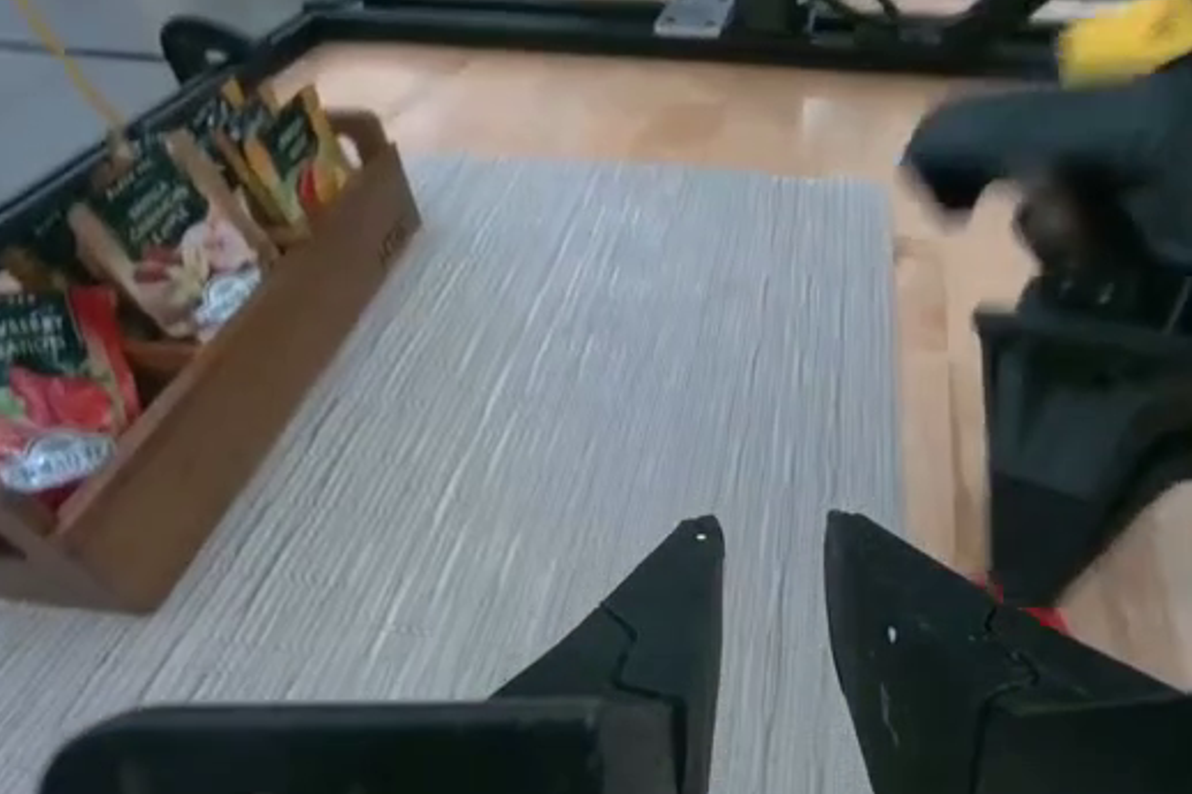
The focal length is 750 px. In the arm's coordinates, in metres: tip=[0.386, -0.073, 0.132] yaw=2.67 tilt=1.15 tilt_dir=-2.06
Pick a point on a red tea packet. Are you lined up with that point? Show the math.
Red tea packet: at (24, 397)
Spot straight below the gripper: below the image
Offset right in the image ≈ -0.216 m
Offset up in the image ≈ 0.100 m
Image right, in the arm's axes = (cos(yaw), sin(yaw)) = (cos(2.67), sin(2.67)) = (-0.891, 0.454)
Image up, in the arm's axes = (-sin(yaw), cos(yaw)) = (-0.454, -0.891)
Move = offset right × image right + offset up × image up = -0.216 × (-0.891, 0.454) + 0.100 × (-0.454, -0.891) = (0.147, -0.187) m
New position = tip + move = (0.386, -0.073) + (0.147, -0.187) = (0.533, -0.260) m
Distance to move = √(0.147² + (-0.187)²) = 0.238 m
Lined up (within 0.02 m)? 0.238 ≥ 0.02, so no
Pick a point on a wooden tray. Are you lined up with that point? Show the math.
Wooden tray: at (233, 373)
Spot straight below the gripper: below the image
Offset right in the image ≈ -0.182 m
Offset up in the image ≈ 0.143 m
Image right, in the arm's axes = (cos(yaw), sin(yaw)) = (cos(2.67), sin(2.67)) = (-0.891, 0.454)
Image up, in the arm's axes = (-sin(yaw), cos(yaw)) = (-0.454, -0.891)
Move = offset right × image right + offset up × image up = -0.182 × (-0.891, 0.454) + 0.143 × (-0.454, -0.891) = (0.097, -0.210) m
New position = tip + move = (0.386, -0.073) + (0.097, -0.210) = (0.483, -0.283) m
Distance to move = √(0.097² + (-0.210)²) = 0.231 m
Lined up (within 0.02 m)? 0.231 ≥ 0.02, so no
